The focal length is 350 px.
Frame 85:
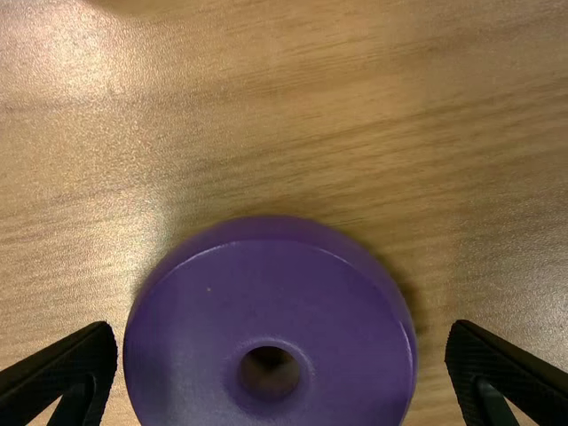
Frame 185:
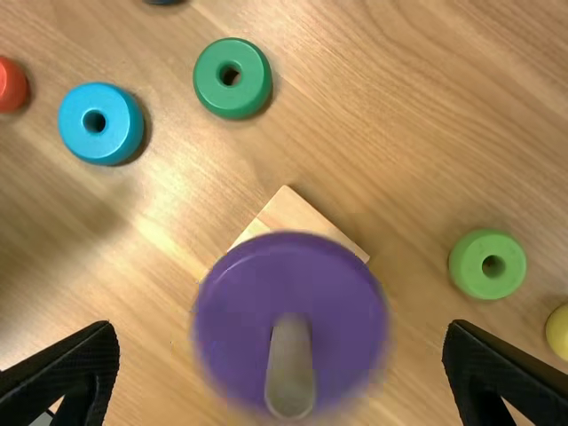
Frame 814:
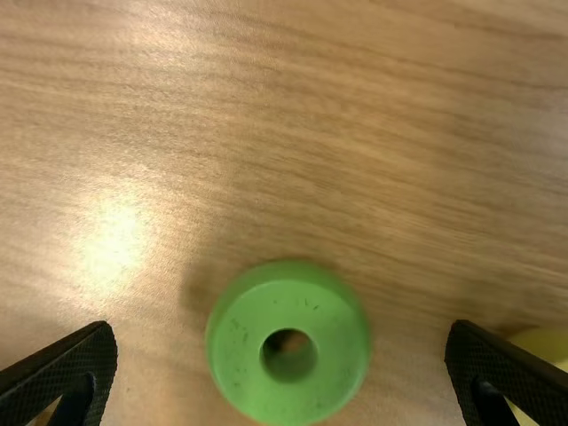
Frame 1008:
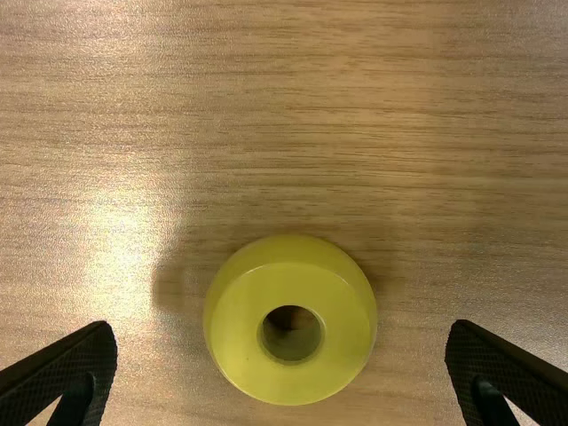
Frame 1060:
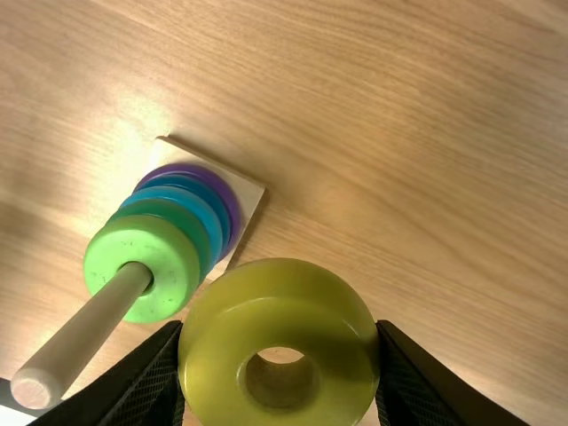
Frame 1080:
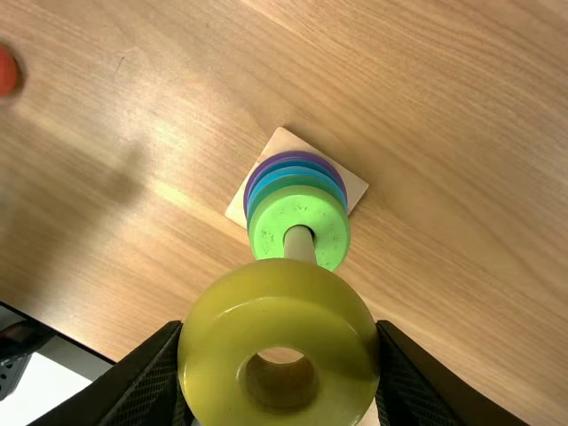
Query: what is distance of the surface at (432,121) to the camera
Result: 27.3 cm.
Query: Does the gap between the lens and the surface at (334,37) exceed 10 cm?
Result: Yes.
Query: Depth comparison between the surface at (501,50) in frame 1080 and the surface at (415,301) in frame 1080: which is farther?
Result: The surface at (415,301) in frame 1080.
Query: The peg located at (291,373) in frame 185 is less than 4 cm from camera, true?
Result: No.
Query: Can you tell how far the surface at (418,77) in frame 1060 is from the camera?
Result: 24.0 cm.
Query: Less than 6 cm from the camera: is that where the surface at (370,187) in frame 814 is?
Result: No.
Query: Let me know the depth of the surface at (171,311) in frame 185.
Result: 28.4 cm.
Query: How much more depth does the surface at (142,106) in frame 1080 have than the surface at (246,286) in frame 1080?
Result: 20.0 cm.
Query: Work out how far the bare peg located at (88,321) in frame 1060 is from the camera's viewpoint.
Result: 11.7 cm.
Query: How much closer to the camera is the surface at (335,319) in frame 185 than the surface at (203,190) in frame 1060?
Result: 7.3 cm.
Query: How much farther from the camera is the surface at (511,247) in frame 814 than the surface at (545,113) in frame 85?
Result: 2.7 cm.
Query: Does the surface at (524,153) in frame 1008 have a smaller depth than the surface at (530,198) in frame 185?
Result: Yes.
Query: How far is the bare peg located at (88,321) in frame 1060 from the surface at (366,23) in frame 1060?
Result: 23.7 cm.
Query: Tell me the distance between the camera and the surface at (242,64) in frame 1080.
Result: 26.9 cm.
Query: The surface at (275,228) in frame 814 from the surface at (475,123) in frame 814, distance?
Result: 7.7 cm.
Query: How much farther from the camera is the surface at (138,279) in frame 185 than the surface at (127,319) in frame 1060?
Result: 12.0 cm.
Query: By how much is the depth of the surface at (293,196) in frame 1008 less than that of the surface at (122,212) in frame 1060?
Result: 7.1 cm.
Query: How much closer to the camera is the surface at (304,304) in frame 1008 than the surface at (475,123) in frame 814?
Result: 2.8 cm.
